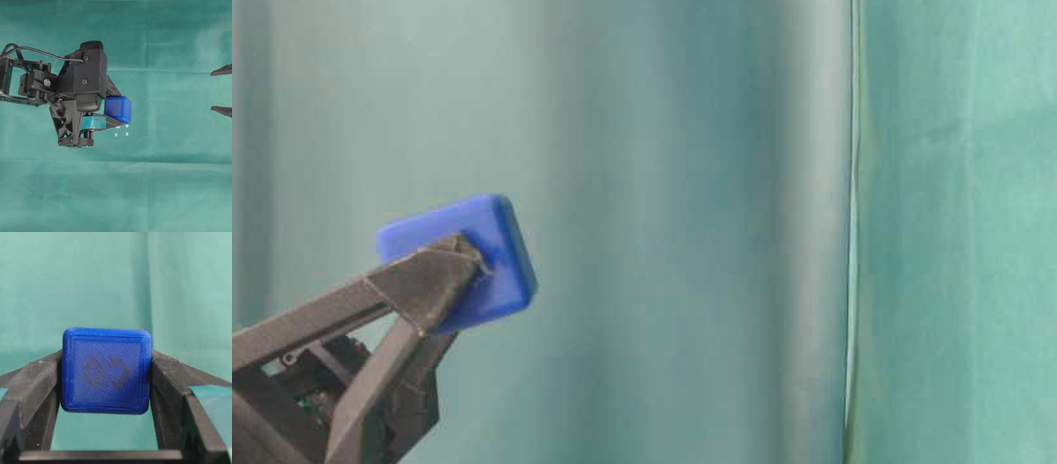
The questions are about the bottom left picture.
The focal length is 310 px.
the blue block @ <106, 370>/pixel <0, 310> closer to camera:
The blue block @ <106, 370>
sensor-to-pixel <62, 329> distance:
42 cm
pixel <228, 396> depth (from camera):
10 cm
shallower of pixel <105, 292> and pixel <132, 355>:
Pixel <132, 355>
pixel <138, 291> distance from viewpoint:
44 cm
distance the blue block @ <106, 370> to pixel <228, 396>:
6 cm
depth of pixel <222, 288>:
45 cm
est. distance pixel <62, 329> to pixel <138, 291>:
12 cm
